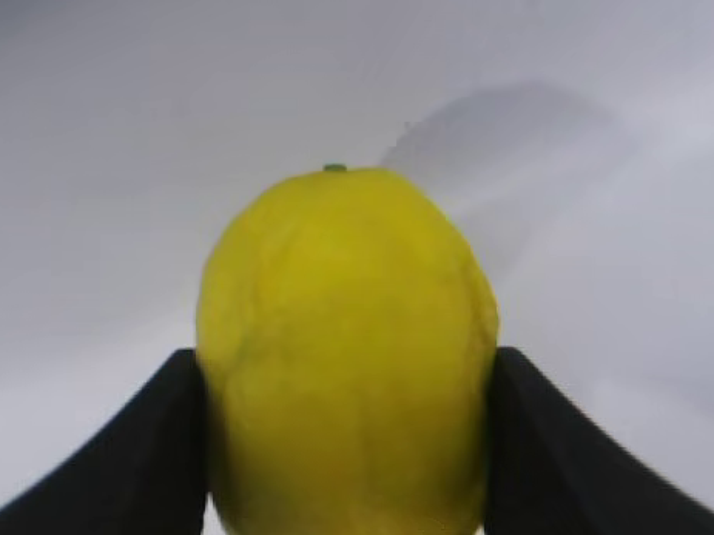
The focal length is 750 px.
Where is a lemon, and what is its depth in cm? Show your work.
Location: (347, 380)
Edges: (208, 395), (484, 395)
Apparent span = 484 - 208 = 276 px
Actual span ≈ 3.9 cm
Distance = focal length · actual span / apparent span = 750 · 3.9 / 276 = 10.6 cm
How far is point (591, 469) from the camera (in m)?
0.083
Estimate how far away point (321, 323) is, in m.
0.098
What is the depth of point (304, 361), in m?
0.098
